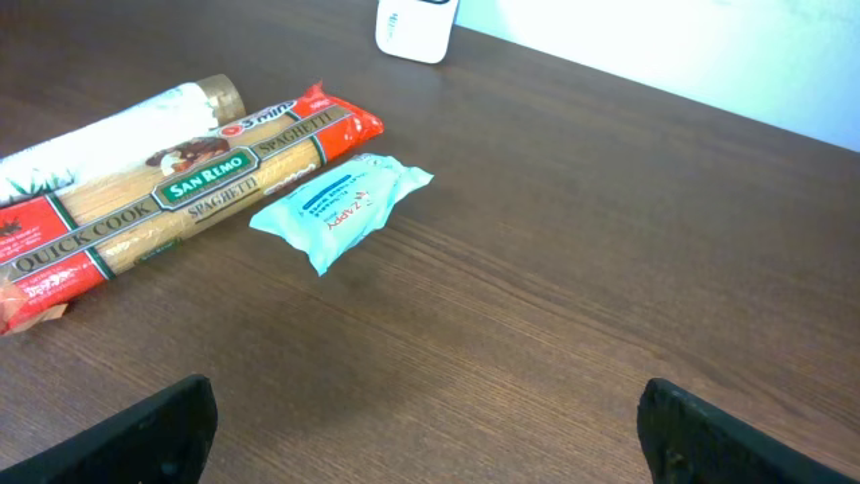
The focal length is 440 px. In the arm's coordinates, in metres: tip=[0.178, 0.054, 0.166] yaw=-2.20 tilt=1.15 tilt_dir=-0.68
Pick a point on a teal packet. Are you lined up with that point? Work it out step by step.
Teal packet: at (336, 209)
Where the gripper would land if lowered straight down: below the picture
Offset right in the picture ≈ -0.052 m
Offset up in the picture ≈ 0.195 m
Picture right, in the arm's axes = (cos(yaw), sin(yaw)) = (cos(-2.20), sin(-2.20)) = (-0.589, -0.808)
Picture up, in the arm's axes = (-sin(yaw), cos(yaw)) = (0.808, -0.589)
Move = offset right × picture right + offset up × picture up = -0.052 × (-0.589, -0.808) + 0.195 × (0.808, -0.589) = (0.188, -0.073) m
Target = tip + move = (0.178, 0.054) + (0.188, -0.073) = (0.366, -0.019) m
Length of the move = √(0.188² + (-0.073)²) = 0.202 m
Lined up (within 0.02 m)? 0.202 ≥ 0.02, so no
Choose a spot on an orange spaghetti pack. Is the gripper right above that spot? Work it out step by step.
Orange spaghetti pack: at (85, 230)
Where the gripper would land if lowered straight down: below the picture
Offset right in the picture ≈ -0.213 m
Offset up in the picture ≈ 0.157 m
Picture right, in the arm's axes = (cos(yaw), sin(yaw)) = (cos(-2.20), sin(-2.20)) = (-0.589, -0.808)
Picture up, in the arm's axes = (-sin(yaw), cos(yaw)) = (0.808, -0.589)
Move = offset right × picture right + offset up × picture up = -0.213 × (-0.589, -0.808) + 0.157 × (0.808, -0.589) = (0.252, 0.080) m
Target = tip + move = (0.178, 0.054) + (0.252, 0.080) = (0.430, 0.134) m
Length of the move = √(0.252² + 0.080²) = 0.264 m
Lined up (within 0.02 m)? 0.264 ≥ 0.02, so no
